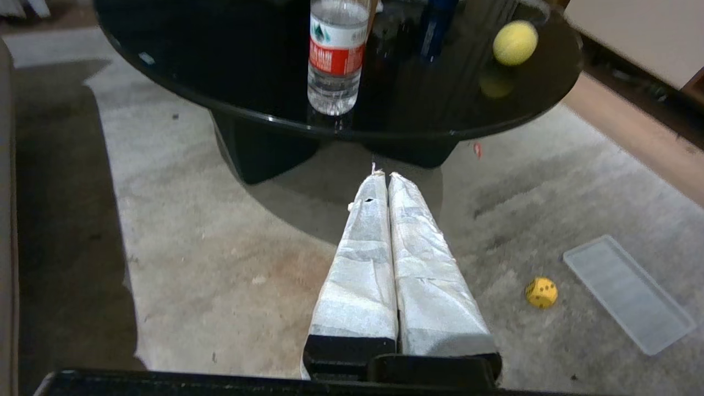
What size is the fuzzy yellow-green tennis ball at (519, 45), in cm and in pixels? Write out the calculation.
Real span ≈ 6.4 cm
Endpoints: (499, 32), (532, 54)
Span in the image = sqrt((532 - 499)^2 + (54 - 32)^2) = 40 px
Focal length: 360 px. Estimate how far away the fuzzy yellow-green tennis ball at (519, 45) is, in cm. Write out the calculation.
Distance from the camera = focal length * real span / span in the image = 360 * 6.4 / 40 = 57.6 cm
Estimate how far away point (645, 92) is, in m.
1.484
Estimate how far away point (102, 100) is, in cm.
103.8
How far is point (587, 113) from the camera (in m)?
1.337
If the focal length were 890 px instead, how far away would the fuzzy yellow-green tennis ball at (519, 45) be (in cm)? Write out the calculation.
Distance from the camera = focal length * real span / span in the image = 890 * 6.4 / 40 = 142.4 cm
